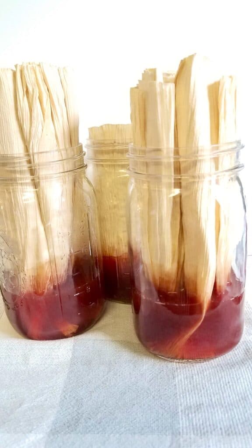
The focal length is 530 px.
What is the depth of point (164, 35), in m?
0.58
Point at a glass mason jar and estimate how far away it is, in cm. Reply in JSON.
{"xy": [187, 250], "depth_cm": 43.2}
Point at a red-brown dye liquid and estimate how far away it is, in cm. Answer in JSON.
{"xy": [185, 319], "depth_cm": 44.3}
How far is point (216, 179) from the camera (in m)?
0.43
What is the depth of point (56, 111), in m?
0.46
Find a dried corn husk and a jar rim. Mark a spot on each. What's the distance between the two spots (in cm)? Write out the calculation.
Dried corn husk: pixel (201, 189), depth ~ 41.8 cm
Jar rim: pixel (177, 156), depth ~ 41.2 cm
Offset in the image plane ~ 3.1 cm
Depth offset = 41.8 - 41.2 = 0.6 cm
Total distance = sqrt(offset in the image plane**2 + depth offset**2) = sqrt(3.1**2 + 0.6**2) = 3.2 cm
